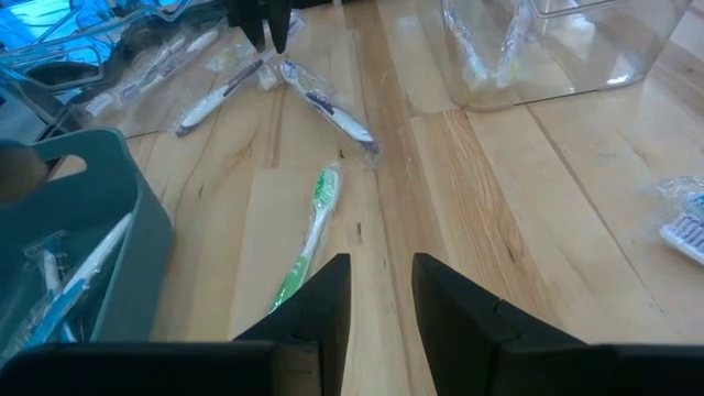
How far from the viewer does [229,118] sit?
1.152ft

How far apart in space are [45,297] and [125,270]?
0.08 metres

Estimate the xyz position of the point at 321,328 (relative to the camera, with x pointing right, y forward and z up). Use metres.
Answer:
(-0.006, 0.061, -0.022)

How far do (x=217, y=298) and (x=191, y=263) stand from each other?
0.04 meters

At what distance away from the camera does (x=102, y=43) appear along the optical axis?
0.49 metres

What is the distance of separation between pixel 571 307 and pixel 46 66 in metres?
0.57

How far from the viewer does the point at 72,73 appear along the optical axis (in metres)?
0.43

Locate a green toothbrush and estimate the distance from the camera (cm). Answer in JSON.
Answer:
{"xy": [297, 273], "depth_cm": 21.2}

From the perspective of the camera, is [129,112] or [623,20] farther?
[129,112]

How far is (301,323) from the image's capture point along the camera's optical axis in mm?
63

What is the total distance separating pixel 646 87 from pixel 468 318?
0.29 metres

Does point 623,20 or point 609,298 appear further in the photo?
point 623,20

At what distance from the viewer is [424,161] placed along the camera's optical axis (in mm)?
258

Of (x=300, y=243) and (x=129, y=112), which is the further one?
(x=129, y=112)

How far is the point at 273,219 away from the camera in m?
0.25

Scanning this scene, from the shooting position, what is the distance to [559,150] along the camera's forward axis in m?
0.24

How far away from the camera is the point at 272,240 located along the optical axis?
23.9 centimetres

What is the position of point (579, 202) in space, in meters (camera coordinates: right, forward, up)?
(0.133, 0.209, -0.001)
